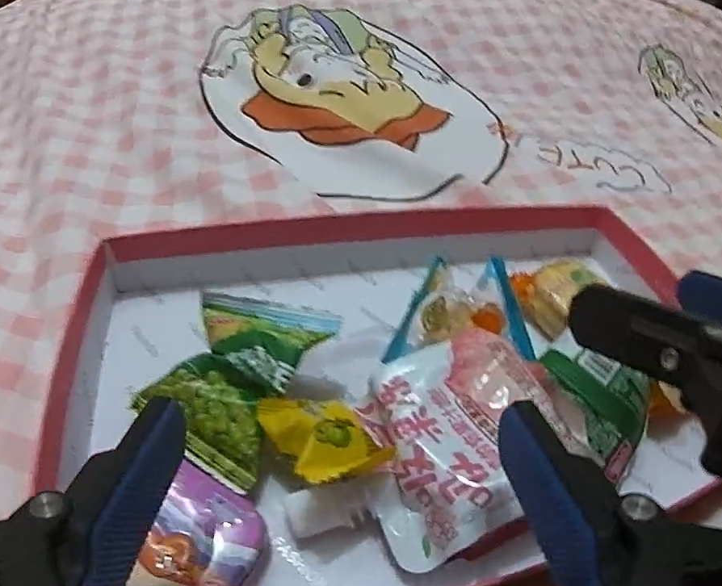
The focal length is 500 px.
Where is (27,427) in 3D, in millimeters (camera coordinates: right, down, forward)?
(-132, 56, 160)

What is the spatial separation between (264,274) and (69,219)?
0.419ft

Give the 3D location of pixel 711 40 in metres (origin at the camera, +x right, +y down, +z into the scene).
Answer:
(0.683, -0.473, 0.683)

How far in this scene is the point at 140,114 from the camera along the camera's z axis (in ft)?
1.151

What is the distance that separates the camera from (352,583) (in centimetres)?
13.5

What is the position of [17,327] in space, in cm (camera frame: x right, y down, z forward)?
(-16.5, 1.8, 19.6)

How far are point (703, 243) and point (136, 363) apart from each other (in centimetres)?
37.2

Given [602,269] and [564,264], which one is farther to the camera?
[602,269]

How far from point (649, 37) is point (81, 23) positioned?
0.819m

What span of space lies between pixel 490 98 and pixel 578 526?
465 millimetres

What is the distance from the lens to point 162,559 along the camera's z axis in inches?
4.74

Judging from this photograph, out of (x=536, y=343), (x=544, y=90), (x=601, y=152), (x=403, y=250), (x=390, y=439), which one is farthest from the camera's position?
(x=544, y=90)

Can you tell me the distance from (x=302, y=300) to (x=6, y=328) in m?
0.147

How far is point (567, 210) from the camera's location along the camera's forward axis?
0.866ft

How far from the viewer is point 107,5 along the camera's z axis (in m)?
0.451

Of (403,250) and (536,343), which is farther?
(403,250)

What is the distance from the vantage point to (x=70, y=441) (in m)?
0.148

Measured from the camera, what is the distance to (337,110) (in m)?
0.387

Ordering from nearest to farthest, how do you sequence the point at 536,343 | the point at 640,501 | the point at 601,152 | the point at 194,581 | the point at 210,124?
the point at 640,501 < the point at 194,581 < the point at 536,343 < the point at 210,124 < the point at 601,152

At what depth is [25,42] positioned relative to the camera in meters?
0.410

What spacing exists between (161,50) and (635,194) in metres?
0.447

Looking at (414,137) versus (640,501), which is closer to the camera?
(640,501)

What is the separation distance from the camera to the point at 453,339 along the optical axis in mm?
180
